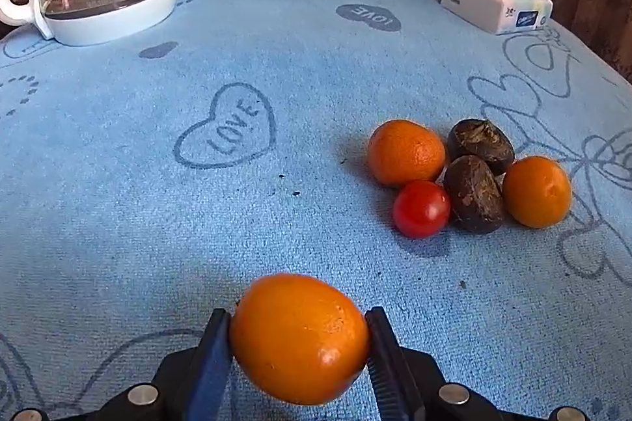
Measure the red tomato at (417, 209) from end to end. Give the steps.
Real span ~ 2.7 cm
Endpoints: (392, 209), (450, 209)
Span in the image = 450 - 392 = 58 px
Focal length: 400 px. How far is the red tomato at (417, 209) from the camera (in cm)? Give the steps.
Depth = focal length * real span / span in the image = 400 * 2.7 / 58 = 18.6 cm
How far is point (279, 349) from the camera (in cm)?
9.9
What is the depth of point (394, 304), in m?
0.161
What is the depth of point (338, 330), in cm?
10.1
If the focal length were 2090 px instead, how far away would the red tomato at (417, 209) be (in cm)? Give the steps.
Depth = focal length * real span / span in the image = 2090 * 2.7 / 58 = 97.3 cm
